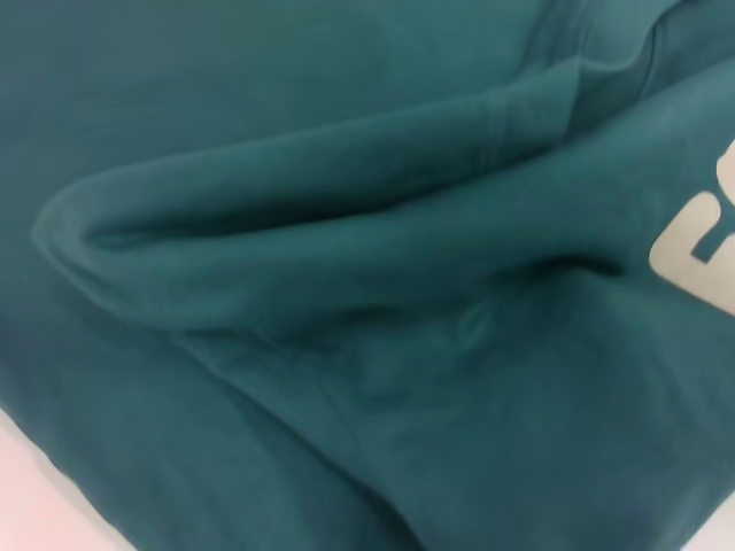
Question: Tell me the distance between the camera and point (153, 122). (Unit: centimetres) Leave out the unit.
Answer: 30.9

Question: distance from camera to point (512, 67), in centimetres? Leave out the unit.
Answer: 31.1

Question: Given 54 cm, is point (201, 51) nearer the camera than that? (Y/N)
Answer: Y

Question: What is the depth value of point (225, 455), in centimetres? Leave out the unit.
Answer: 24.1

Question: which one is more distant point (272, 79) or point (46, 517)
Answer: point (272, 79)

Question: Compute the depth of point (204, 79) in camera coordinates. (Unit: centimetres) Leave out the unit.
Answer: 31.7

